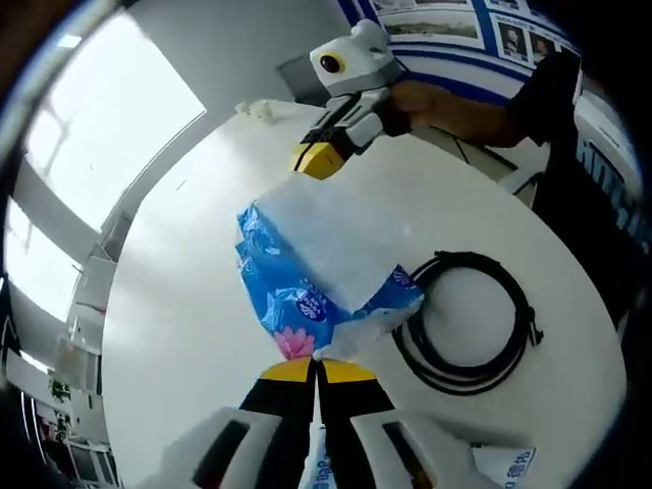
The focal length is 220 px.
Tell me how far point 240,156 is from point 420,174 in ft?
1.704

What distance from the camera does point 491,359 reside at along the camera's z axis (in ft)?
0.436

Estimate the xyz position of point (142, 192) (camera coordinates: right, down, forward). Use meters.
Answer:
(-1.774, -0.654, 1.498)

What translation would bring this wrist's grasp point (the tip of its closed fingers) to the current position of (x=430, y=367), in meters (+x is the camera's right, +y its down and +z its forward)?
(0.098, 0.045, 0.031)

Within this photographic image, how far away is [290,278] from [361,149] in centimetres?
13.2

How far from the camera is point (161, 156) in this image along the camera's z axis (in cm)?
140.0

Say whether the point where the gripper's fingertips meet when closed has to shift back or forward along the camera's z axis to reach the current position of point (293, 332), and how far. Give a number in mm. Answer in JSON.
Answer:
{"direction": "back", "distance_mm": 22}

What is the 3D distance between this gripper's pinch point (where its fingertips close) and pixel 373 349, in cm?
8.7

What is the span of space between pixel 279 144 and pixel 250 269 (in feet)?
1.570

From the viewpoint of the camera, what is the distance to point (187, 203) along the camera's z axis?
56.4 centimetres

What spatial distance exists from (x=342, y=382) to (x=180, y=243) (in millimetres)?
515

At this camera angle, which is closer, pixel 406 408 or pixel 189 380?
pixel 406 408

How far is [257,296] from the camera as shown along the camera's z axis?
0.119 metres

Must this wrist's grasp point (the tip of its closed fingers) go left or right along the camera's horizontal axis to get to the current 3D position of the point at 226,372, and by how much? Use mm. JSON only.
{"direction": "left", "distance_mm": 120}

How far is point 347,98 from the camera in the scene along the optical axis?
0.578 feet

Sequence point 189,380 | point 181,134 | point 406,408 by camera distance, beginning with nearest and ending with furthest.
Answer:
point 406,408, point 189,380, point 181,134

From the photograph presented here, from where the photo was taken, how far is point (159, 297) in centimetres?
37.8

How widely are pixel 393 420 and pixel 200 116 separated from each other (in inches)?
83.52

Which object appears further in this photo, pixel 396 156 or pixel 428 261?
pixel 396 156

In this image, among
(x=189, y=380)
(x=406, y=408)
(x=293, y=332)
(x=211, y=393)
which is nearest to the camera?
(x=293, y=332)

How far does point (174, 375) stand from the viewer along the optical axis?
0.257 meters

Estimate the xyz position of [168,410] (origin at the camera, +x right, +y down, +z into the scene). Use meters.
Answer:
(-0.261, 0.258, 0.226)

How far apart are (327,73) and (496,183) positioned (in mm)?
256

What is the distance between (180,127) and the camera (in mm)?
1365

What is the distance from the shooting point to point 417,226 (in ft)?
0.760

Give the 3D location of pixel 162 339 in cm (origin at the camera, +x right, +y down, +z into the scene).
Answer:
(-30.7, 15.7, 31.0)

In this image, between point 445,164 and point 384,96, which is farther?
point 445,164
